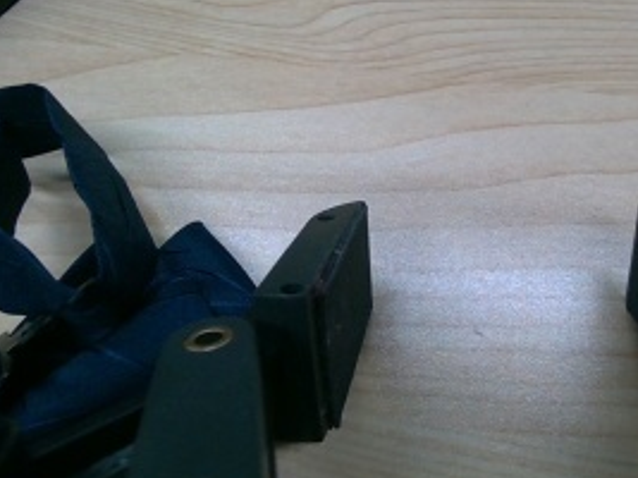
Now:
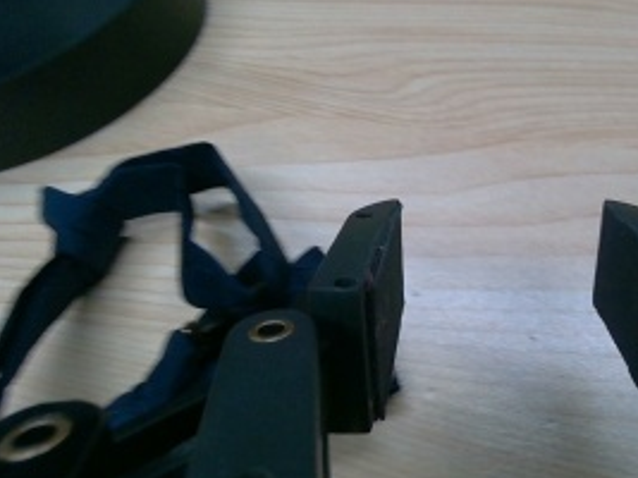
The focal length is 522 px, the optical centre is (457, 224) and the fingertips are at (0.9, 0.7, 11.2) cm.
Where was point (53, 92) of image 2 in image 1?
out of view
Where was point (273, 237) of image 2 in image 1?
[140, 212]
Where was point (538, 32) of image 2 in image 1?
out of view
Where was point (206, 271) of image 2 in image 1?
[21, 267]
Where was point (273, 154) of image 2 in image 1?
[147, 103]
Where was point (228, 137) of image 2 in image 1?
[88, 82]
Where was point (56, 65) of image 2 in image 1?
out of view
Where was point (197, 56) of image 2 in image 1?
out of view
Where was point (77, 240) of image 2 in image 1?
out of view
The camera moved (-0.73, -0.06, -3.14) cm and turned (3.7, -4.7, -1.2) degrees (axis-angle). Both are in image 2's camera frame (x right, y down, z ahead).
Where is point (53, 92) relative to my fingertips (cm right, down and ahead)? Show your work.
In image 1: out of view, so can't triangulate
Depth: about 16.7 cm
Right of the camera: about -13.1 cm
Down from the camera: about -4.3 cm
Offset = (right, down, depth) - fingertips = (-13.1, -4.3, 16.7) - (0.9, 0.7, 11.2) = (-14.0, -5.0, 5.5) cm
Between the fingers? no
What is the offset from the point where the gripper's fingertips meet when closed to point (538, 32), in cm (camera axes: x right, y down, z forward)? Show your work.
In image 1: out of view, so can't triangulate
Depth: about 20.2 cm
Right of the camera = (x - centre x) * depth / focal length = (538 - 457) * 20.2 / 522 = 3.1 cm
Down from the camera = (y - centre y) * depth / focal length = (32 - 224) * 20.2 / 522 = -7.4 cm
Offset = (right, down, depth) - fingertips = (3.1, -7.4, 20.2) - (0.9, 0.7, 11.2) = (2.2, -8.1, 9.0) cm
Between the fingers? no
